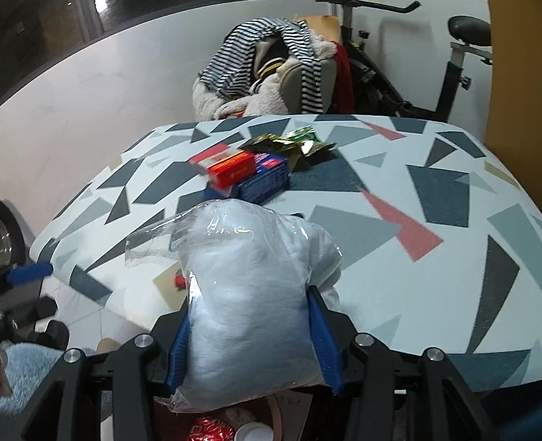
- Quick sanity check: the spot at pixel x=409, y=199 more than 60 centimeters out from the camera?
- no
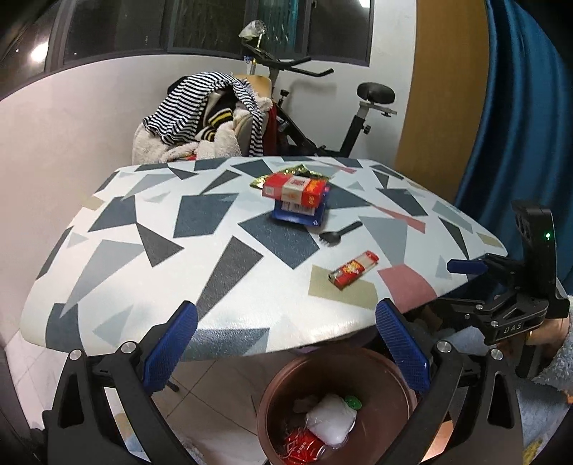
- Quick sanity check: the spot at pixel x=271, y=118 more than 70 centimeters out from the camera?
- yes
